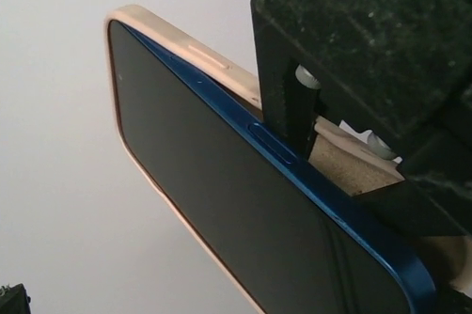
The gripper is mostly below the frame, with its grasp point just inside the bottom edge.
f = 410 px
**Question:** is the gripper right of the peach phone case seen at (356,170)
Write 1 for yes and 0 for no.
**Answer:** 0

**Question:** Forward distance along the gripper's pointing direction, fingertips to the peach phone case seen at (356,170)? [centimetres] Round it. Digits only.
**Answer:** 2

